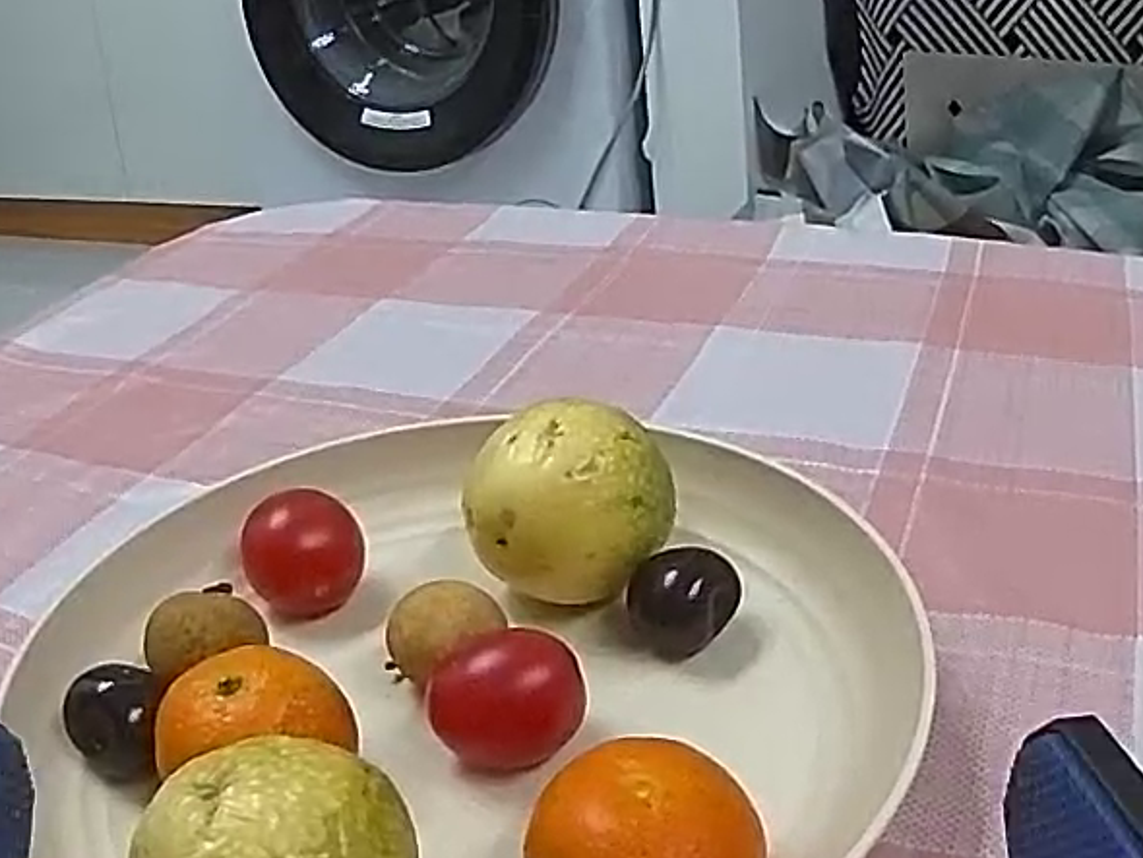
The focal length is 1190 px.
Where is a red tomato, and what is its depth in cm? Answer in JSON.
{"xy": [500, 702], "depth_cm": 22.5}
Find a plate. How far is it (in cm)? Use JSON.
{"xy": [812, 692], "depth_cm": 24.6}
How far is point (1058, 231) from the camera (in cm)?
144.3
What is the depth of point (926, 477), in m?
0.32
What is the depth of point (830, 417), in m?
0.36
